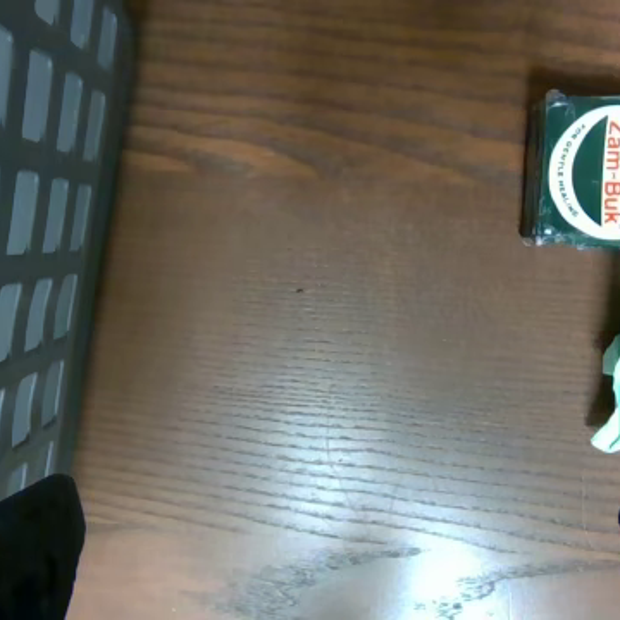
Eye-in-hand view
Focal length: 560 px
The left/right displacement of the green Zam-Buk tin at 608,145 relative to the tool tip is 0.109 meters right.
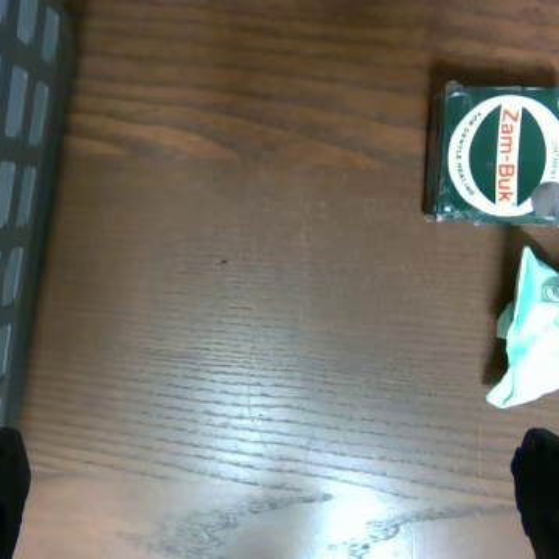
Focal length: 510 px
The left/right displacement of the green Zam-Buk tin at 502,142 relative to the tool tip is 0.110 meters right.
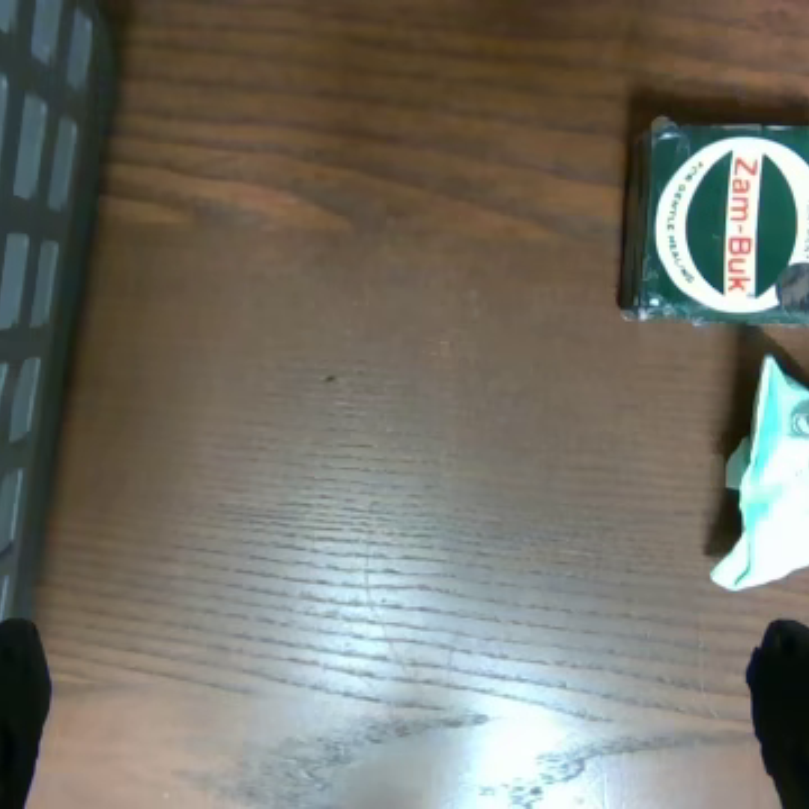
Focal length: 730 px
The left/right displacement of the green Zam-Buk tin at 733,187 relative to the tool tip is 0.109 meters right.
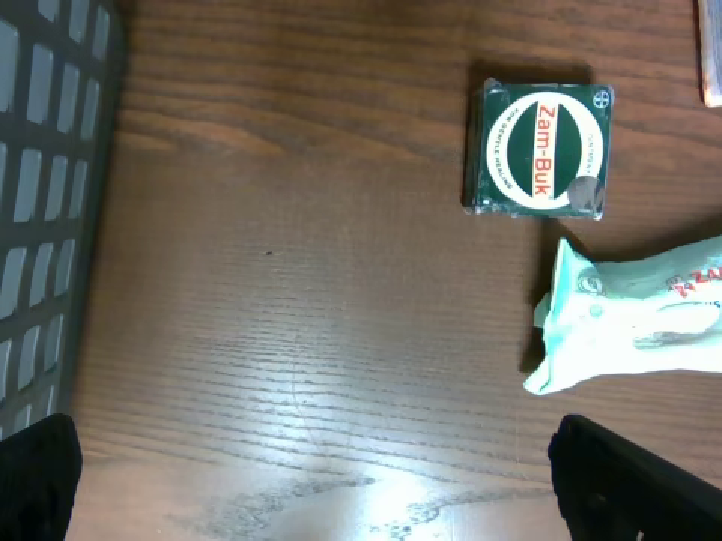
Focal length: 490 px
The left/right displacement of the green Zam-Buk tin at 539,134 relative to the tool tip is 0.110 meters right.
